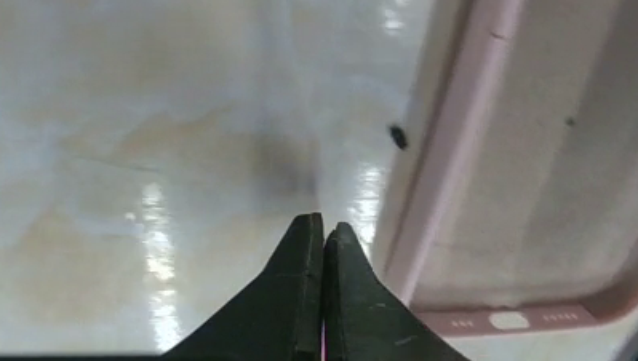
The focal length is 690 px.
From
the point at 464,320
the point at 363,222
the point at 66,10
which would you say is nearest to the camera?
the point at 66,10

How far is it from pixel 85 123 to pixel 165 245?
37 mm

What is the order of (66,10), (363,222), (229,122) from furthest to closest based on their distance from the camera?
(363,222)
(229,122)
(66,10)

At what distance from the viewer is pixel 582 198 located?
177mm

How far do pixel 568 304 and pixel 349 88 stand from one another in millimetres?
110

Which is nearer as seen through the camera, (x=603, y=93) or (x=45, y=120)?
(x=45, y=120)

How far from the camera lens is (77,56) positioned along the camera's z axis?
12.2cm

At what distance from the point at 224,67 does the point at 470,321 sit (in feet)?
0.355

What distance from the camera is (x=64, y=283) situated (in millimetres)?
156

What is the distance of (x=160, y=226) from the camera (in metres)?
0.151

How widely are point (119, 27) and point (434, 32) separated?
0.060m

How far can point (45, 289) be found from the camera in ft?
0.512

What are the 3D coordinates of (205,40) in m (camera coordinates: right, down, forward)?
(-0.021, -0.026, 0.125)

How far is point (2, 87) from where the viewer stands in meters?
0.122

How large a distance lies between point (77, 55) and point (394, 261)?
0.093m

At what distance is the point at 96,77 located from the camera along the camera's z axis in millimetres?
125

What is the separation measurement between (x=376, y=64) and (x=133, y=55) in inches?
1.84

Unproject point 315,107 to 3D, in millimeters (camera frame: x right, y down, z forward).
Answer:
(-1, -15, 140)

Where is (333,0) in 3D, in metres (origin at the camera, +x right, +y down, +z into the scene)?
(0.003, -0.033, 0.126)

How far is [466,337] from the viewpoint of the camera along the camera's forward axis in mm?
196

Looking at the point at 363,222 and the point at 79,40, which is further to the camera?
the point at 363,222

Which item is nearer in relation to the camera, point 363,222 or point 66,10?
point 66,10

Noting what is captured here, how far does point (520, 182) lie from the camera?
168 mm
